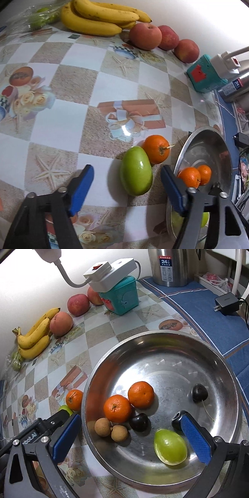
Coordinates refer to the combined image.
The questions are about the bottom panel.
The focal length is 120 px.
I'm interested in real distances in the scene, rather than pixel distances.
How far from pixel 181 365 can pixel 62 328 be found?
0.997ft

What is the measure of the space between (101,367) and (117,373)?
1.19 inches

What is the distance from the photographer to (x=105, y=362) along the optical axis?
18.3 centimetres

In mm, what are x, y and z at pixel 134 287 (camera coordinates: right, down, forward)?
(19, -198, 215)

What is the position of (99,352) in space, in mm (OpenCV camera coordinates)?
(-52, -43, 231)

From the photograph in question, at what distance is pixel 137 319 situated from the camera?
9.62 inches

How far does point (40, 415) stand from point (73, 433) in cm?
21.3

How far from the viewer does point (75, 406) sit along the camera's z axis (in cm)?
17.3

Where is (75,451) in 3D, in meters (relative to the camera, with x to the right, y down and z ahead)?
(-0.090, 0.138, 0.165)

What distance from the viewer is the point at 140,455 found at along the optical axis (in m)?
0.139

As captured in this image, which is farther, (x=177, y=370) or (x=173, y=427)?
(x=177, y=370)

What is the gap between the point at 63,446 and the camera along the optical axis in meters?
0.066

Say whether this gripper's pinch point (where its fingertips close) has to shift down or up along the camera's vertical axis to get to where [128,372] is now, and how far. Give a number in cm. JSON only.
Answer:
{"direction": "up", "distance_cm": 4.5}

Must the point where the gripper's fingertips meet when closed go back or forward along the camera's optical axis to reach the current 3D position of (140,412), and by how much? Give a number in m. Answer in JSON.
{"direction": "forward", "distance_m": 0.040}

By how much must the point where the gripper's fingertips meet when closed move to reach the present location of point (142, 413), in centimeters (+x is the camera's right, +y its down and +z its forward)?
(1.6, 0.9, 2.4)

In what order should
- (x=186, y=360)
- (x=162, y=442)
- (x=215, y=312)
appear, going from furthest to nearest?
1. (x=215, y=312)
2. (x=186, y=360)
3. (x=162, y=442)

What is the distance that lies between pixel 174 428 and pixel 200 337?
17.3 centimetres

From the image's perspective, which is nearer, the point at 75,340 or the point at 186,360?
the point at 186,360

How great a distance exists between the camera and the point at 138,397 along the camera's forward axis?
0.481ft

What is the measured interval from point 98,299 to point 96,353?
18.6 centimetres

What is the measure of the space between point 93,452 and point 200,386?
172 mm

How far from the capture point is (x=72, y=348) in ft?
0.861

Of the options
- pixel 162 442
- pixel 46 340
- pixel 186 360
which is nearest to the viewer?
pixel 162 442

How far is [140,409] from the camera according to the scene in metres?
0.168

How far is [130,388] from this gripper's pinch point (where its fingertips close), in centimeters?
3.8

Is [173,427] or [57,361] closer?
[173,427]

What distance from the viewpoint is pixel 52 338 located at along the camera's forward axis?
0.326 m
